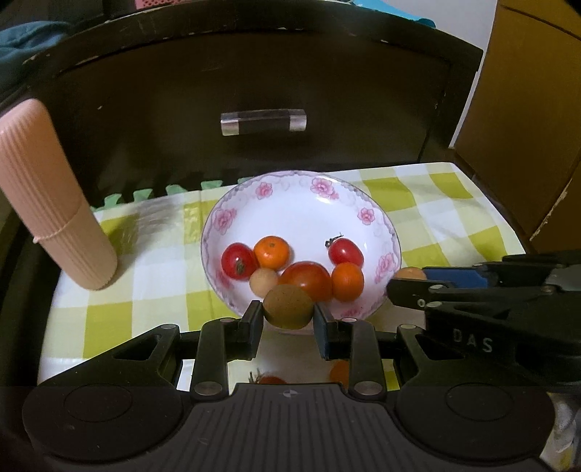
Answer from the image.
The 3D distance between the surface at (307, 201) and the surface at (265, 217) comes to 5.1 centimetres.
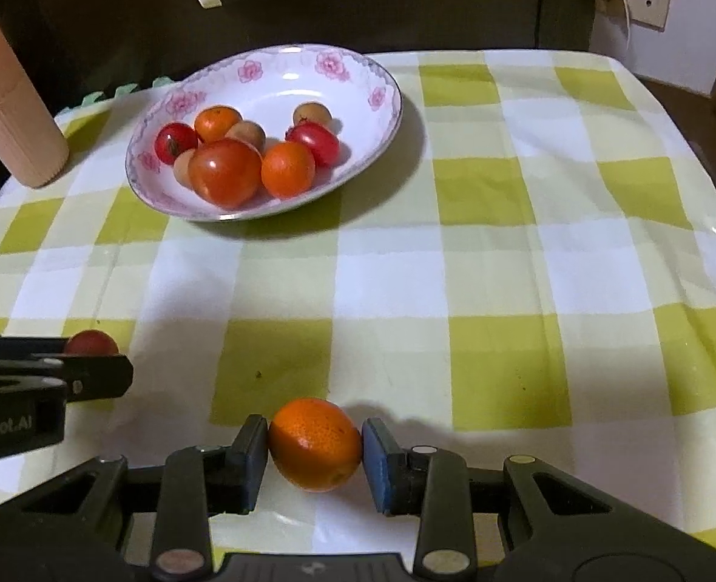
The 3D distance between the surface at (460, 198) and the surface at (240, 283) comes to 13.6 centimetres.
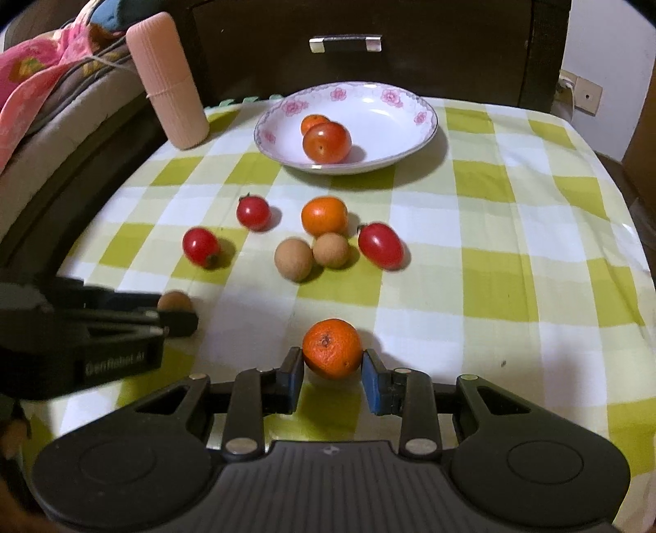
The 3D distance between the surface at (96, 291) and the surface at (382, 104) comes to 34.2 centimetres.
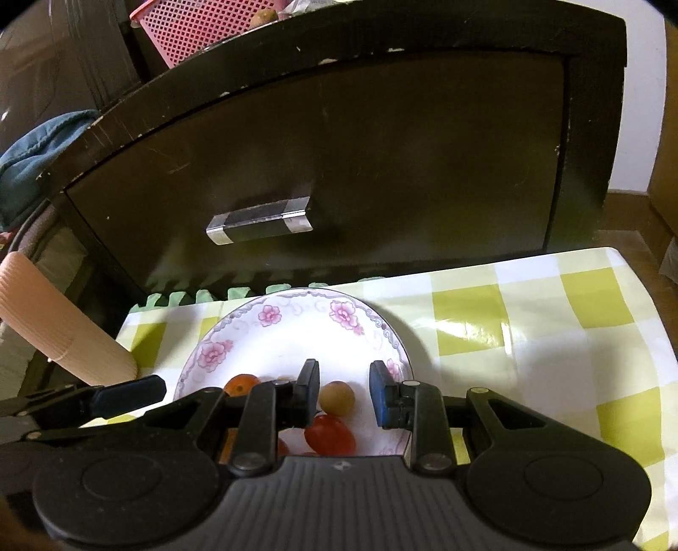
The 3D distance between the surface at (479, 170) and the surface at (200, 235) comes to 24.0 centimetres.
